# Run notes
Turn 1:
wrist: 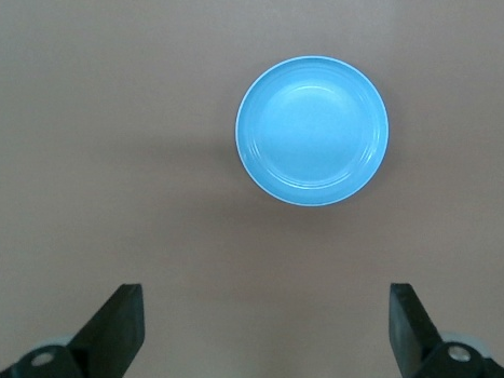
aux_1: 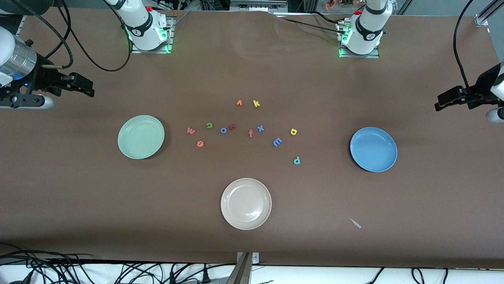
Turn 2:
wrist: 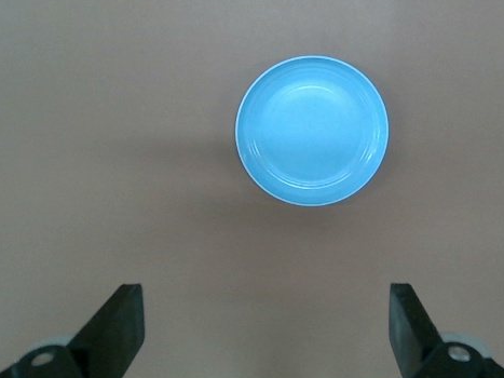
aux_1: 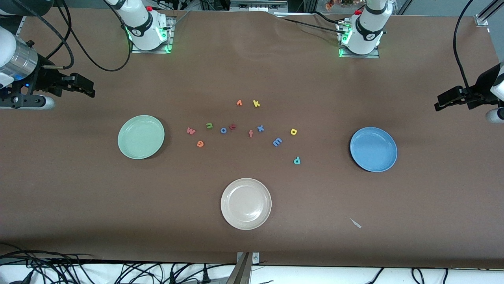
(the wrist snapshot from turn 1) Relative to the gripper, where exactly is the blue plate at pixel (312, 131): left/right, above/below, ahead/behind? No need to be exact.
Right 3 centimetres; up 3 centimetres; forward 40 centimetres
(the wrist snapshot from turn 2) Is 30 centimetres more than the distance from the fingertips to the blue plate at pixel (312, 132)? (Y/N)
N
